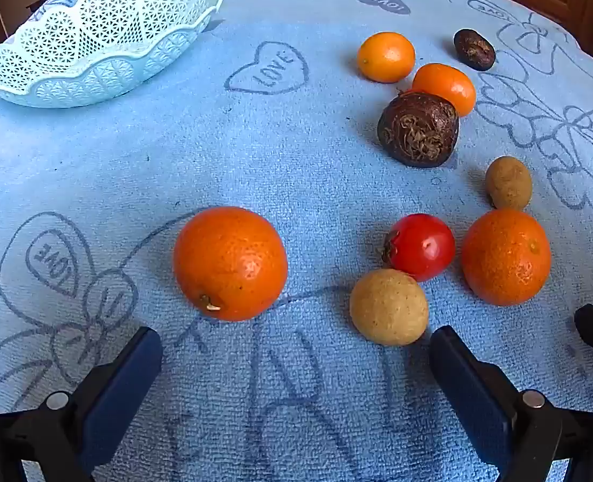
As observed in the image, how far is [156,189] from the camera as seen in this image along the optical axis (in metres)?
0.15

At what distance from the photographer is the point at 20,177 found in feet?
0.54

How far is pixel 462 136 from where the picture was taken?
0.18m

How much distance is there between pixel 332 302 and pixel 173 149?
4.71 inches

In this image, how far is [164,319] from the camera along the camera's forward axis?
0.378ft

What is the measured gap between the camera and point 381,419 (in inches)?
3.70

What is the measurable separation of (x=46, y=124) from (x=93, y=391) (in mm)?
227

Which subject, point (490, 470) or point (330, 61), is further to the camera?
point (330, 61)

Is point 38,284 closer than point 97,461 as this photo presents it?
No

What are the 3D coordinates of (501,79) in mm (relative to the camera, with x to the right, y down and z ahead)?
(180, -141, 223)

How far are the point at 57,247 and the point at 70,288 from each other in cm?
2.9

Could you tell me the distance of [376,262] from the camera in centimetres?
13.1

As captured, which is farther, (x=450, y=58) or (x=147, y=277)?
(x=450, y=58)

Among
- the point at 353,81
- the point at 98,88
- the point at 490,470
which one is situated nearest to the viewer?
the point at 490,470

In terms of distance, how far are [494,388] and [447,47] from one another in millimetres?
300

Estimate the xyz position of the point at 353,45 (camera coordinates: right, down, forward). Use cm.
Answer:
(4.8, -16.3, 23.9)

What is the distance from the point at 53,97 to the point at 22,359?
15.2cm

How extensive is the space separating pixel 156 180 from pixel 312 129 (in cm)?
8.9

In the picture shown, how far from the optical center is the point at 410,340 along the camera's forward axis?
10.3cm

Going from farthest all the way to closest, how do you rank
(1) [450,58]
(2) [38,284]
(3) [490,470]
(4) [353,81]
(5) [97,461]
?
(1) [450,58], (4) [353,81], (2) [38,284], (3) [490,470], (5) [97,461]

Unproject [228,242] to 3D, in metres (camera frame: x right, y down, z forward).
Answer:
(-0.020, 0.000, 0.096)

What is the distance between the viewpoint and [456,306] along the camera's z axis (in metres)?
0.12

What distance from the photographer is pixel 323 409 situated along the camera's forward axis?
9.7 cm
